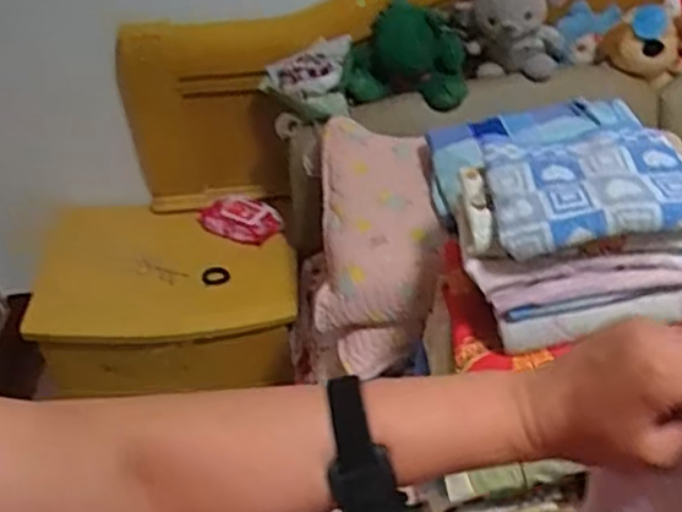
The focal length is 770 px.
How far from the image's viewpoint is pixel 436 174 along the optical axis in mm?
1340

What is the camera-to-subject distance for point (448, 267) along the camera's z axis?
1.198m

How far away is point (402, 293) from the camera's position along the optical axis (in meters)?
1.268

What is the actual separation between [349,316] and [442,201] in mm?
253

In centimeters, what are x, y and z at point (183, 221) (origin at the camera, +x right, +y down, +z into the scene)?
(-35.1, -7.8, 173.5)

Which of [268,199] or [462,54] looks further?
[268,199]

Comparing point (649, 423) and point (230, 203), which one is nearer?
point (649, 423)

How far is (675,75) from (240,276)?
3.282 ft

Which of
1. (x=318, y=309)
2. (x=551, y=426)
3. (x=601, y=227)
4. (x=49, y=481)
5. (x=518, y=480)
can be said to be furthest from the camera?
(x=318, y=309)

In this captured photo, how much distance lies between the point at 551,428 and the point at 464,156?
0.931 metres

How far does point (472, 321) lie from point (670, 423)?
0.684m

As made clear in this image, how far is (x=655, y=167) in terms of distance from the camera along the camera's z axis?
0.960 m

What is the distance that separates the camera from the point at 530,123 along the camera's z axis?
1350 mm

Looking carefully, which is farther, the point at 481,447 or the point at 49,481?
the point at 481,447

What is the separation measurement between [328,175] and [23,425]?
1.093 m

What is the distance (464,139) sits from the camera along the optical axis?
1319mm

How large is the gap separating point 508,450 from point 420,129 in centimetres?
122.2

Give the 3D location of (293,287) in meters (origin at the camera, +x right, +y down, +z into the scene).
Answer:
(-0.097, 0.064, 1.583)

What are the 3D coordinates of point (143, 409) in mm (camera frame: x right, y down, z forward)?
(-103, 80, 409)

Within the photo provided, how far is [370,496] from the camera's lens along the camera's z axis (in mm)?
435

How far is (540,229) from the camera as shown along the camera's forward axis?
929 mm

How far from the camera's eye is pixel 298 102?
1460 millimetres

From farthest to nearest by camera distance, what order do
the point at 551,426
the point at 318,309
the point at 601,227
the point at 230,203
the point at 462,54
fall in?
1. the point at 230,203
2. the point at 462,54
3. the point at 318,309
4. the point at 601,227
5. the point at 551,426
